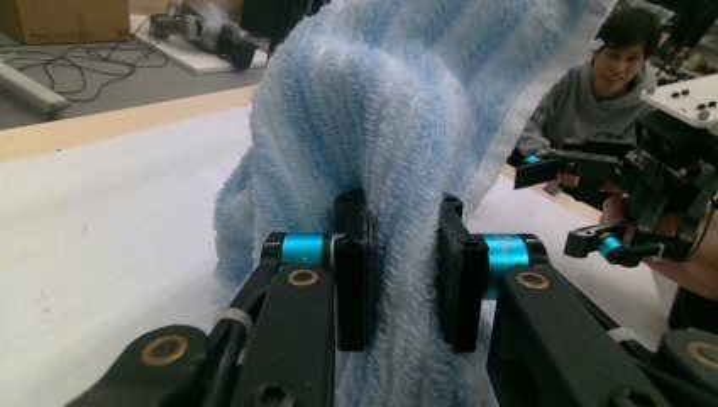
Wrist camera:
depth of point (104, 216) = 0.250 m
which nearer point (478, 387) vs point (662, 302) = point (478, 387)
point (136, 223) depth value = 0.253 m
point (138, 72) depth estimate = 1.833 m
